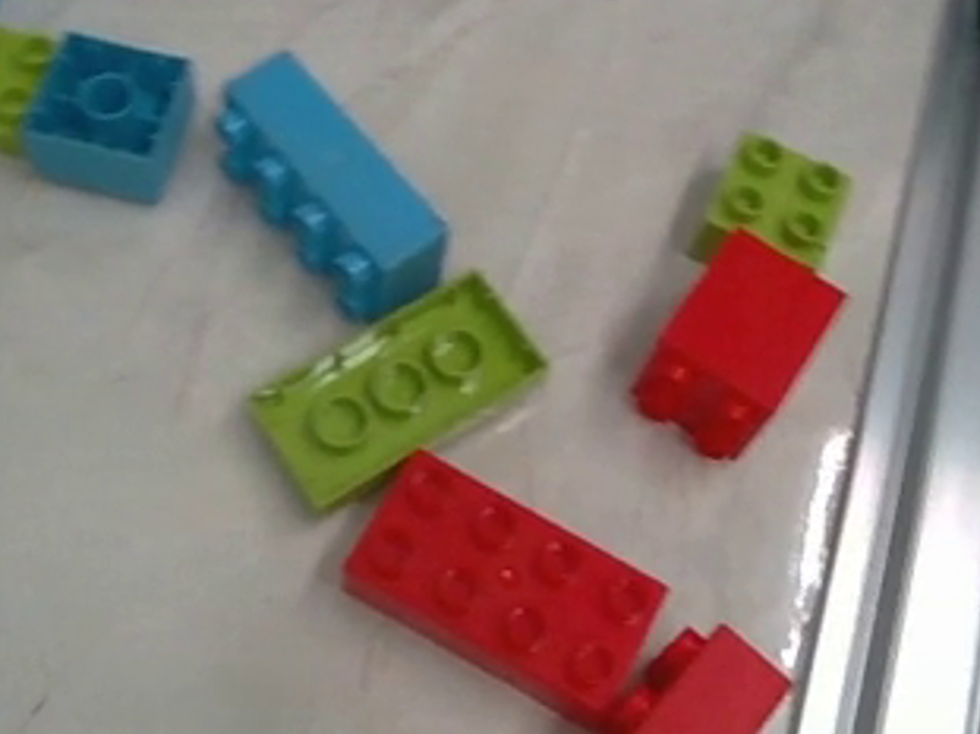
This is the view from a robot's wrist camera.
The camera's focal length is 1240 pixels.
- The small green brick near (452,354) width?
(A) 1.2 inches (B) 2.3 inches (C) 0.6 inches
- A
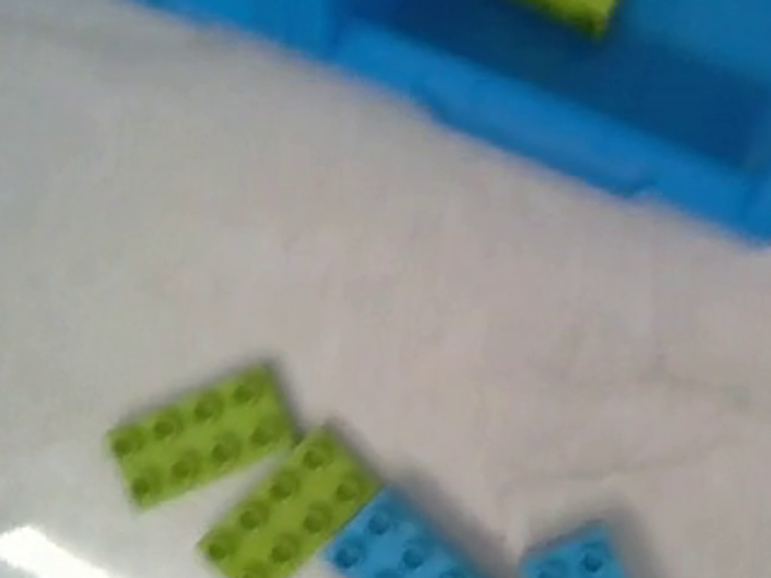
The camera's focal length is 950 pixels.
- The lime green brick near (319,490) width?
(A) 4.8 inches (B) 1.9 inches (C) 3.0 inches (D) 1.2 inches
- D
